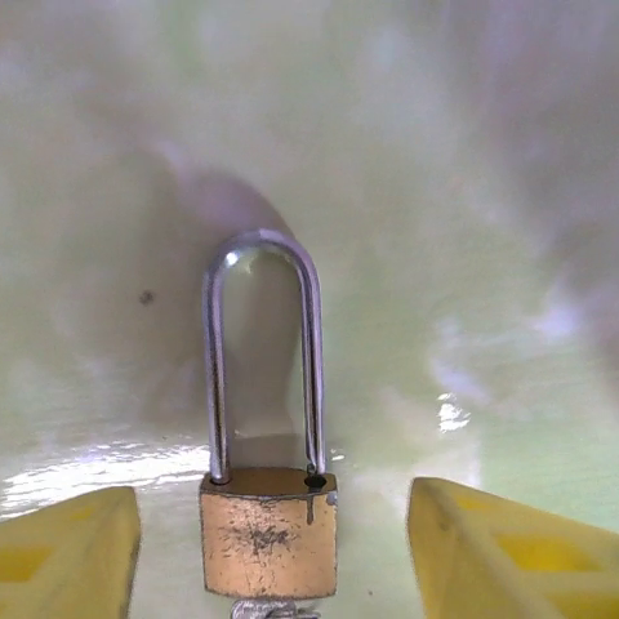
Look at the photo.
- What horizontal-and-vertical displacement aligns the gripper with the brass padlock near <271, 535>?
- 0.0 cm left / 1.5 cm down
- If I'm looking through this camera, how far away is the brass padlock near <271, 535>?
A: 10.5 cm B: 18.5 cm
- A
